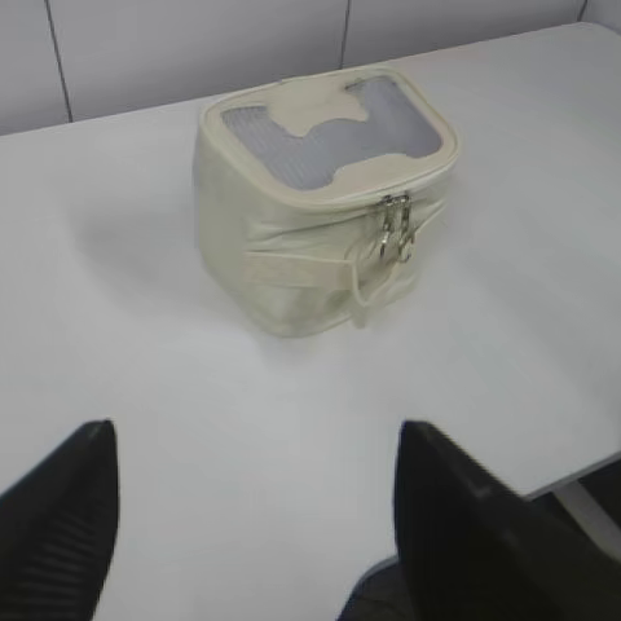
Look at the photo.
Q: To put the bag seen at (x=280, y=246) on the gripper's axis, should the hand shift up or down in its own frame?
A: Down
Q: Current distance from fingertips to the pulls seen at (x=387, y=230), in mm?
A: 346 millimetres
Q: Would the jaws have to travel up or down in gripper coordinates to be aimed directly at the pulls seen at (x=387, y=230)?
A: Down
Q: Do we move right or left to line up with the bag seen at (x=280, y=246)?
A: Right
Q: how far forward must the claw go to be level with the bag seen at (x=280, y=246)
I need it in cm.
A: 31.1 centimetres
